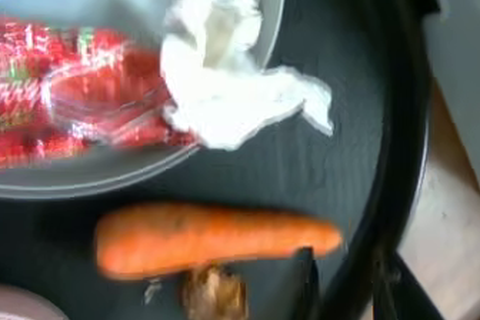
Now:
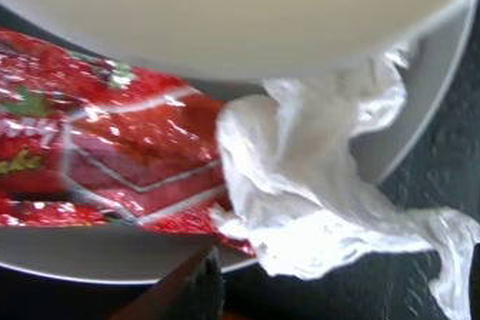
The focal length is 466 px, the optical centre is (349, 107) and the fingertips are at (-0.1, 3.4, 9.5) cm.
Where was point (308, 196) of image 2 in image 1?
[224, 85]
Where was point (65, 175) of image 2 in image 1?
[52, 117]
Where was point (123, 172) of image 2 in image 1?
[91, 109]
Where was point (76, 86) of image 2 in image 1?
[50, 55]
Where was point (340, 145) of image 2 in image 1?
[234, 52]
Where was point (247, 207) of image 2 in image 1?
[188, 103]
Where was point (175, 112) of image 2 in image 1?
[118, 62]
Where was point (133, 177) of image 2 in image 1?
[99, 110]
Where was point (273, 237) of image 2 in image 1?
[207, 117]
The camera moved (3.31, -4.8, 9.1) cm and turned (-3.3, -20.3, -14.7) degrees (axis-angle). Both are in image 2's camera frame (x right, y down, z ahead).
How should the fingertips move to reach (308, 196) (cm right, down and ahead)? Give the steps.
Same point in image 1: (224, 85)
Lens distortion: small
Without the rotation = (224, 85) rotated by (3.3, 20.3, 14.7) degrees = (403, 50)
Parallax in y = 50 − 196 = -146 px
Pixels from centre = 50 − 107 = -57 px
Depth = (focal length × move down − pixels from centre × move ahead) ÷ parallax = (466 × (-4.8) − (-57) × 9.1) ÷ (-146) = (-2236.8 − (-518.7)) ÷ (-146) = -1718.1 ÷ (-146) = 11.8 cm
Right of the camera = (x − centre x) × depth ÷ focal length = (308 − 349) × 11.8 ÷ 466 = -1.0 cm
Down from the camera = (y − centre y) × depth ÷ focal length = (196 − 107) × 11.8 ÷ 466 = 2.3 cm
From the fingertips = (right, down, depth) − fingertips = (-1.0, 2.3, 11.8) − (-0.1, 3.4, 9.5) = (-0.9, -1.1, 2.3) cm
Between the fingers? no
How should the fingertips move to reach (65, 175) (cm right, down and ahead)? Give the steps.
Same point in image 1: (52, 117)
Lens distortion: small
Without the rotation = (52, 117) rotated by (3.3, 20.3, 14.7) degrees = (255, 44)
Parallax in x = 255 − 65 = 190 px
Pixels from centre = 255 − 349 = -94 px
Depth = (focal length × move right − pixels from centre × move ahead) ÷ parallax = (466 × 3.31 − (-94) × 9.1) ÷ 190 = (1542.46 − (-855.4)) ÷ 190 = 2397.86 ÷ 190 = 12.6 cm
Right of the camera = (x − centre x) × depth ÷ focal length = (65 − 349) × 12.6 ÷ 466 = -7.7 cm
Down from the camera = (y − centre y) × depth ÷ focal length = (175 − 107) × 12.6 ÷ 466 = 1.8 cm
From the fingertips = (right, down, depth) − fingertips = (-7.7, 1.8, 12.6) − (-0.1, 3.4, 9.5) = (-7.6, -1.6, 3.1) cm
Between the fingers? no
